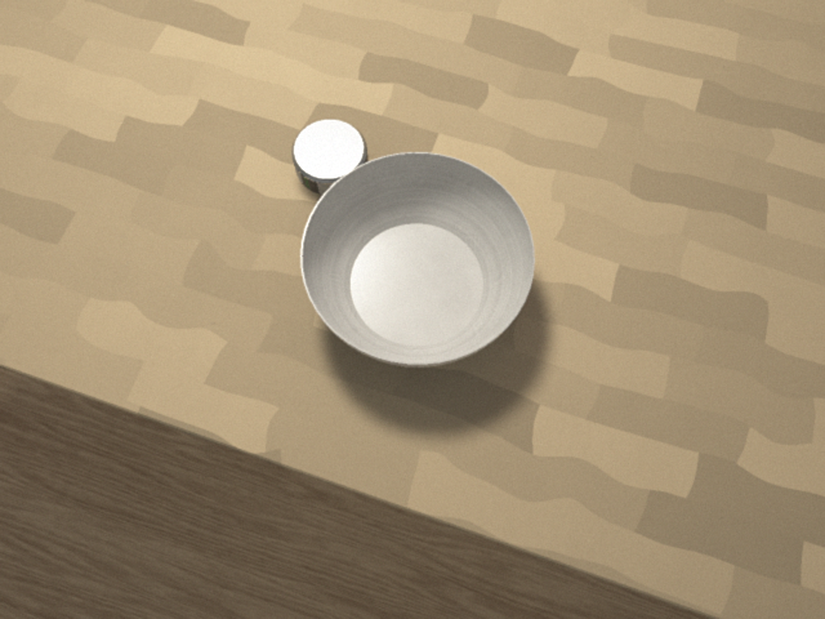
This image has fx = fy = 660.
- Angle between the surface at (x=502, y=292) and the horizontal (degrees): 53
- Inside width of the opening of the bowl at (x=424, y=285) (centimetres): 22.5
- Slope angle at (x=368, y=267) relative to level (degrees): 0
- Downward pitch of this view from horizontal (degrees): 69
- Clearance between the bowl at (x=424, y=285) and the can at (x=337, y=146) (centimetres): 3.5
